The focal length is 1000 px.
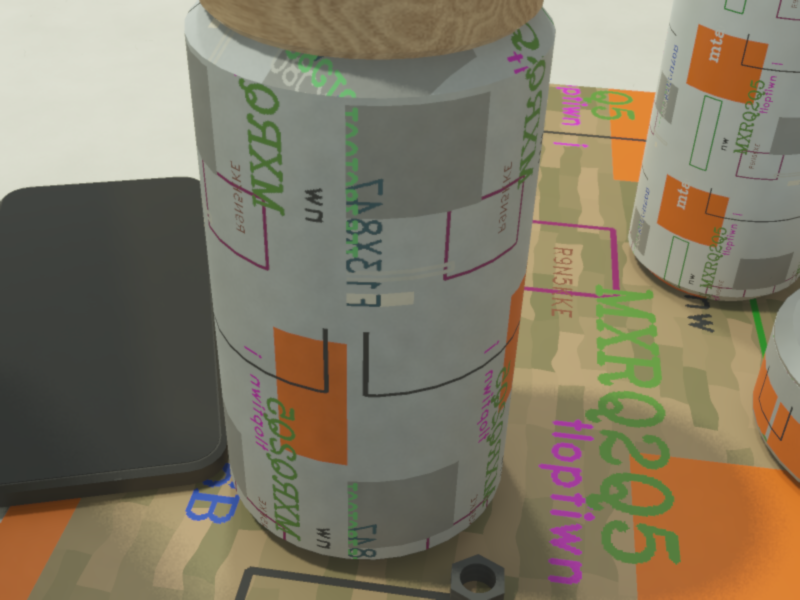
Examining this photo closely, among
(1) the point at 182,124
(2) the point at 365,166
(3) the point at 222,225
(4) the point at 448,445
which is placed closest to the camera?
(2) the point at 365,166

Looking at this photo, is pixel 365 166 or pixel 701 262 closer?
pixel 365 166

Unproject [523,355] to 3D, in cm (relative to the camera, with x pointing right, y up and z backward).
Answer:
(4.0, -1.8, -32.2)

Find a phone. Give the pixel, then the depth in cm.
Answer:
(106, 341), 30.9 cm

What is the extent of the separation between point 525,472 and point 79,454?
0.12 meters

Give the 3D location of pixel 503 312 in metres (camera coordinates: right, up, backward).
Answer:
(0.023, -0.003, -0.221)

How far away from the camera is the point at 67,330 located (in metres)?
0.31

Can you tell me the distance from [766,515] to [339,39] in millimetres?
180

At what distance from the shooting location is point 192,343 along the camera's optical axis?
0.31 meters

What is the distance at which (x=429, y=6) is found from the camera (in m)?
0.17

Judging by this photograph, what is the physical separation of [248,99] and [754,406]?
0.616 ft

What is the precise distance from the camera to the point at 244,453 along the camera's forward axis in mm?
246

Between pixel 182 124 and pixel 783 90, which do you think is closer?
pixel 783 90

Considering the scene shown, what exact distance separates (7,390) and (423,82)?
176 millimetres

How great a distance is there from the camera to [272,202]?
0.630 feet

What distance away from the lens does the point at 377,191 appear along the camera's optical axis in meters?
0.18

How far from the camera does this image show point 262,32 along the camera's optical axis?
0.577 ft

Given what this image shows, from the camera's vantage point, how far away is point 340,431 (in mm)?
222
